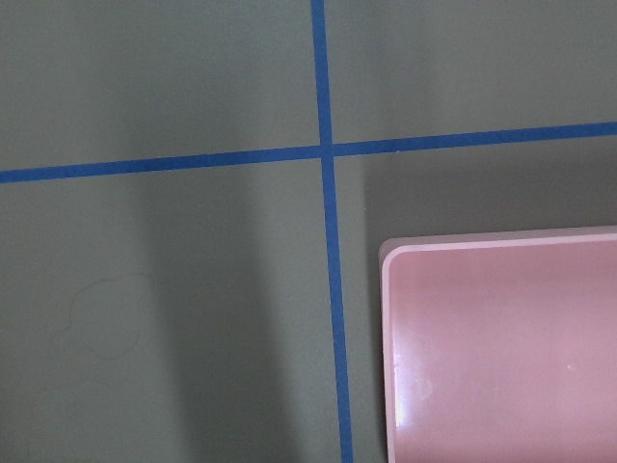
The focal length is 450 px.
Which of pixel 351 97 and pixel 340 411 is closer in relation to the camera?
pixel 351 97

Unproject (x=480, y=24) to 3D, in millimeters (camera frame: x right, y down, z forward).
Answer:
(133, -160, 346)

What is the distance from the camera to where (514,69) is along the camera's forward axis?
34.8 cm

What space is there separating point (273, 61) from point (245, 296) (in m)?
0.194

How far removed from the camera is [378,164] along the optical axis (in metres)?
0.360

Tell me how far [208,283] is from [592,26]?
36.6cm

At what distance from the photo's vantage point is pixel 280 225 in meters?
0.369

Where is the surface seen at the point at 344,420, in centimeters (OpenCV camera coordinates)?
(3.0, 16.4, 38.4)

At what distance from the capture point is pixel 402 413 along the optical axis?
0.379 metres

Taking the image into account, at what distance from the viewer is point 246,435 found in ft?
1.277

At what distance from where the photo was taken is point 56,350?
38.9 cm

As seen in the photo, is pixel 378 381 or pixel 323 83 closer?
pixel 323 83

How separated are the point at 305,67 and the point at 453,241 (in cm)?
18.2

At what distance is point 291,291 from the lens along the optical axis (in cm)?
37.4

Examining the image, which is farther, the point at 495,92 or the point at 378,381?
the point at 378,381

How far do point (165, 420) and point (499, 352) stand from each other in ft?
0.960

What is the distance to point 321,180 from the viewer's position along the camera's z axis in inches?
14.32

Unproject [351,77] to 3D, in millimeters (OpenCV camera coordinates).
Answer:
(33, -121, 354)

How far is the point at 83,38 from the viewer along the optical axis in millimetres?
360

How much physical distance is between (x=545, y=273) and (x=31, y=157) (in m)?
0.435

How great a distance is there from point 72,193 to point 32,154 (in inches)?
1.82
